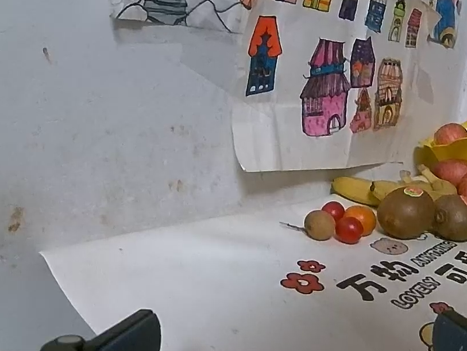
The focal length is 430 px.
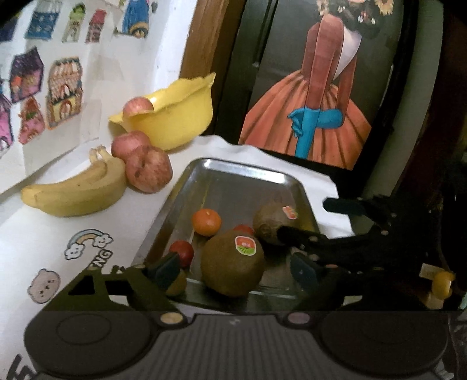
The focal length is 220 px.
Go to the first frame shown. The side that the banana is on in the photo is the right.
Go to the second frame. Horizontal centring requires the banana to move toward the right.
